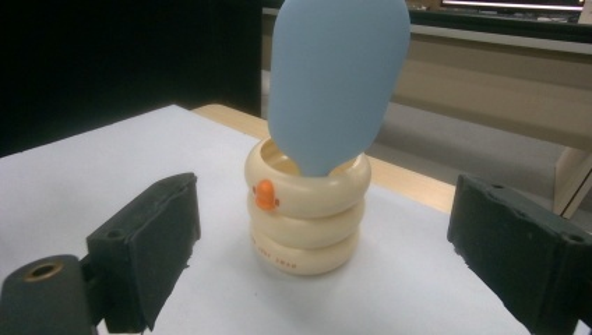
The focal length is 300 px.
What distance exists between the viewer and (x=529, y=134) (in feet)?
4.658

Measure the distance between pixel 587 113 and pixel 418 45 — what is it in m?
0.770

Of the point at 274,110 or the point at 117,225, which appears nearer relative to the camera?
the point at 117,225

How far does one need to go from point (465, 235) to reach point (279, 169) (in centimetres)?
18.4

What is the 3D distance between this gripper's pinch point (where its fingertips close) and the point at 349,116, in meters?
0.080

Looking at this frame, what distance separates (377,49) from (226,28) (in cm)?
136.3

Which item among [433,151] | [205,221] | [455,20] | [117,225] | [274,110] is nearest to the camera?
[117,225]

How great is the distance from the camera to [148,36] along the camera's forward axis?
4.165 feet

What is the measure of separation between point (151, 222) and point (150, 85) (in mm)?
1462

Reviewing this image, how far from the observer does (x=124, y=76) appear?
122.2 cm

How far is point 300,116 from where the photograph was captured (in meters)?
0.179

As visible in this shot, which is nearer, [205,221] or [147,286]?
[147,286]

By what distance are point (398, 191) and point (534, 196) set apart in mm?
1607

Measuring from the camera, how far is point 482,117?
5.006 ft

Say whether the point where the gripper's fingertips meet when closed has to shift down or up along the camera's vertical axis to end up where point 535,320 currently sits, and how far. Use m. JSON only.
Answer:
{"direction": "down", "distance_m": 0.027}

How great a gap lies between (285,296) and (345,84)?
174mm

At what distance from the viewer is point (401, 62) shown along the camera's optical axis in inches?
6.50

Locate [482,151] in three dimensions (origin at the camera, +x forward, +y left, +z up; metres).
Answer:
(1.988, -1.230, 0.105)

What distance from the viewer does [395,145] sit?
2.019 meters

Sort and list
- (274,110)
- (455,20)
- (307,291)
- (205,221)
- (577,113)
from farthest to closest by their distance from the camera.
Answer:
(577,113)
(455,20)
(205,221)
(307,291)
(274,110)

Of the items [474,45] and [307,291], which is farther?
[474,45]

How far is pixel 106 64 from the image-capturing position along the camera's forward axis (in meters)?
1.141

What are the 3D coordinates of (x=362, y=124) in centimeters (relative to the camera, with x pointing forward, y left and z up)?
(18.5, -4.1, 2.6)

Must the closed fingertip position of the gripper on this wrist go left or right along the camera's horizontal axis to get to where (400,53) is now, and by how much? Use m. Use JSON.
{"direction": "right", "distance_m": 0.046}

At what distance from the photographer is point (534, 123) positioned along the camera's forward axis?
1392 mm

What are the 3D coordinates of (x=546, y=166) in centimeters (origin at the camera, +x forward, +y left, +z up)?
(184.8, -154.1, 0.4)

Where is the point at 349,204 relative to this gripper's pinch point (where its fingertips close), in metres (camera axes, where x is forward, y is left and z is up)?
(0.115, -0.032, -0.021)
